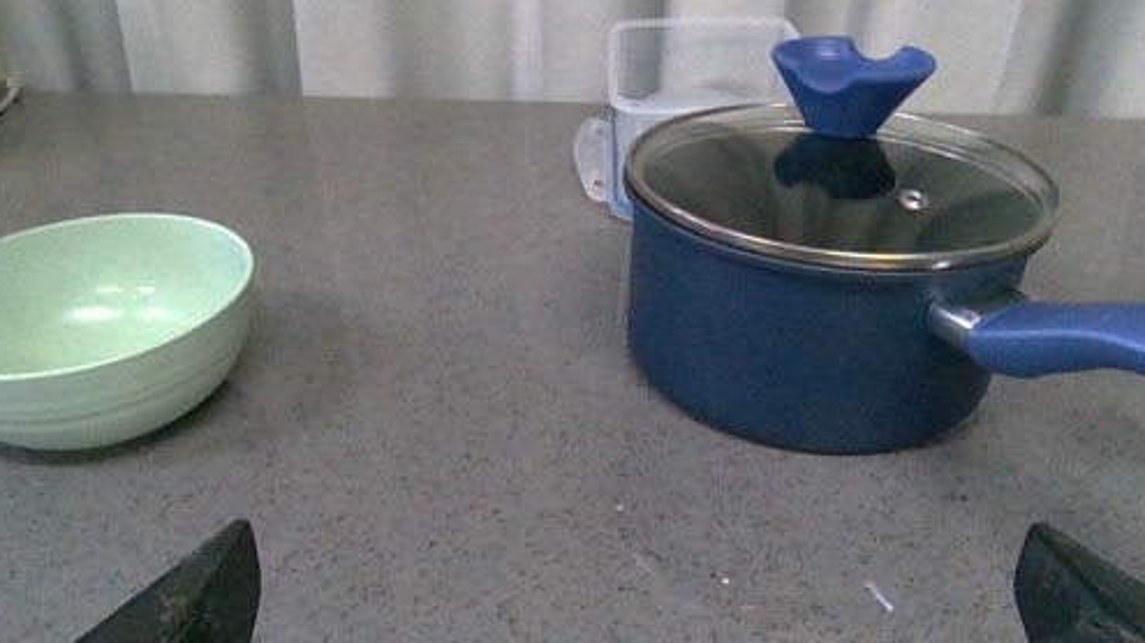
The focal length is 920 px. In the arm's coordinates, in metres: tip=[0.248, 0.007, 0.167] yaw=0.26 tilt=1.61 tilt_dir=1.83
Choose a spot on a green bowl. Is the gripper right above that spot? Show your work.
Green bowl: pixel (70, 329)
Going straight down, the gripper lands: below the picture
Error right in the picture: about -0.225 m
Error up in the picture: about 0.289 m
Picture right, in the arm's axes = (cos(yaw), sin(yaw)) = (cos(0.26), sin(0.26)) = (0.966, 0.257)
Picture up, in the arm's axes = (-sin(yaw), cos(yaw)) = (-0.257, 0.966)
Move = error right * picture right + error up * picture up = -0.225 * (0.966, 0.257) + 0.289 * (-0.257, 0.966) = (-0.292, 0.221) m
Goal = tip + move = (0.248, 0.007) + (-0.292, 0.221) = (-0.044, 0.228) m
Length of the move = sqrt((-0.292)^2 + 0.221^2) = 0.366 m
Lined up (within 0.02 m)? 0.366 >= 0.02, so no
